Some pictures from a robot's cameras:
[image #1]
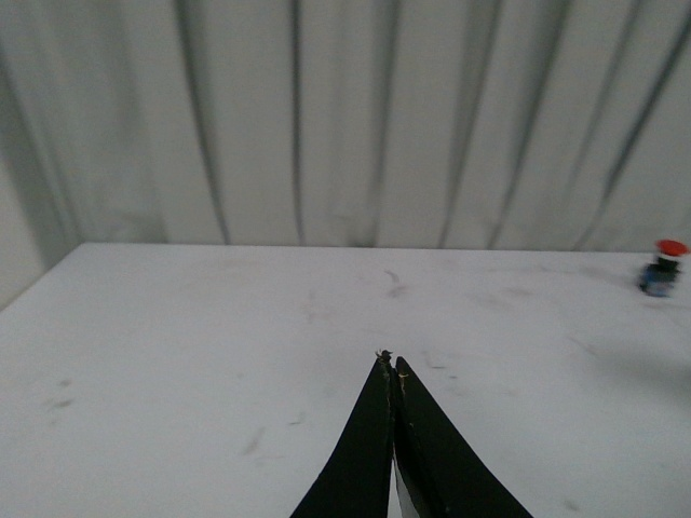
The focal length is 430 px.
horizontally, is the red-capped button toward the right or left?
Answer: right
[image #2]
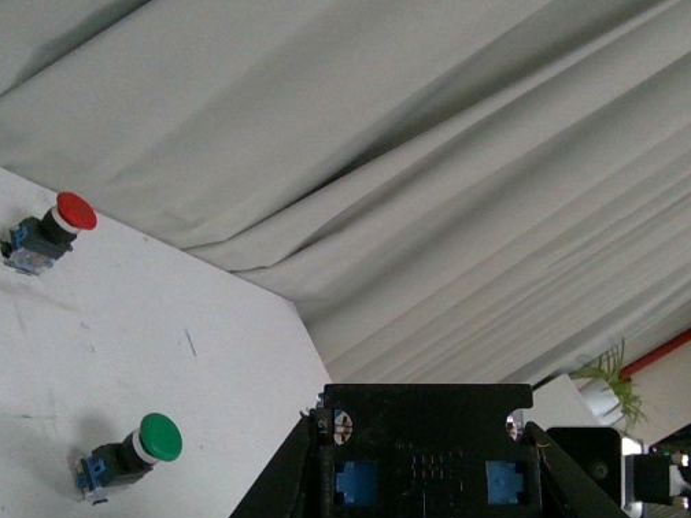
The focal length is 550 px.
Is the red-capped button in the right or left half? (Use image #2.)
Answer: left
